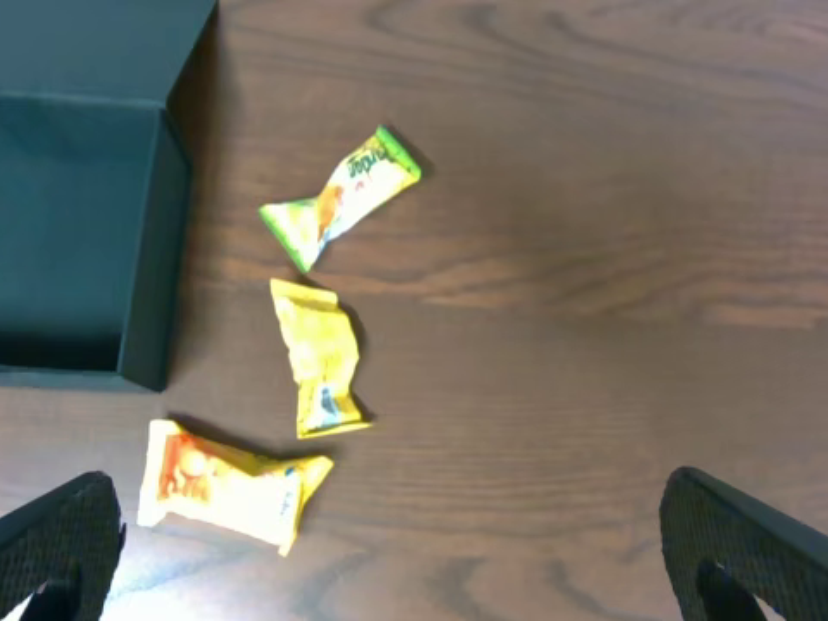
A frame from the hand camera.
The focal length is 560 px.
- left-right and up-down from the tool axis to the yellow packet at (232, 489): left 96 millimeters, then down 180 millimeters
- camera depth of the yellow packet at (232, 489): 353 millimeters
